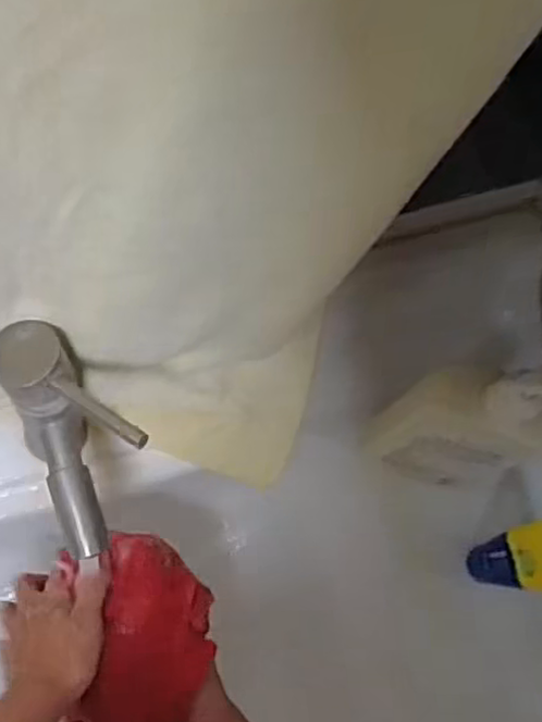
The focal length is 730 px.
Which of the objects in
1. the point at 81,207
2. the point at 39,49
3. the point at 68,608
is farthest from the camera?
the point at 68,608

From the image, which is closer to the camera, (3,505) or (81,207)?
(81,207)

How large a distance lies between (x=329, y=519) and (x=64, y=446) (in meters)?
0.247

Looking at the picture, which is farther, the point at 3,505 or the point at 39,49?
the point at 3,505

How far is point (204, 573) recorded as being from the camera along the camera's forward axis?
63.3 centimetres

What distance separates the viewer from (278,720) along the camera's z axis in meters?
0.570

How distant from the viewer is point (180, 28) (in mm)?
248

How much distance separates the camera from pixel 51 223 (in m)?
0.334

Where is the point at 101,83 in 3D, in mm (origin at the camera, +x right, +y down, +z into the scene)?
(-58, -88, 261)

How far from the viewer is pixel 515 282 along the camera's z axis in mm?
653

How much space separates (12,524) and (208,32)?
489 mm

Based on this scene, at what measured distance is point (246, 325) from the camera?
461 millimetres

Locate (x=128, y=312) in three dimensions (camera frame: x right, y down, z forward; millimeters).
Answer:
(-84, -26, 437)

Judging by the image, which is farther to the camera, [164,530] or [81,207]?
[164,530]

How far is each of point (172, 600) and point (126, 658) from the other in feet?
0.173

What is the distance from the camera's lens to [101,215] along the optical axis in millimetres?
339

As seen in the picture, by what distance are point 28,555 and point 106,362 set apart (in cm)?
24.4

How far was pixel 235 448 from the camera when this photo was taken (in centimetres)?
63.4

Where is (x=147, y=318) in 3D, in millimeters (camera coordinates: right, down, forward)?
(-74, -23, 443)

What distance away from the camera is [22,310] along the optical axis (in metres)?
0.423

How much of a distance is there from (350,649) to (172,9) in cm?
48.3

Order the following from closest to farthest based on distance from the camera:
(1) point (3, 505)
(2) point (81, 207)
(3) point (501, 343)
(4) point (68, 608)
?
(2) point (81, 207)
(4) point (68, 608)
(1) point (3, 505)
(3) point (501, 343)

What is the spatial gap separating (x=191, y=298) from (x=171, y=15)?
7.69 inches
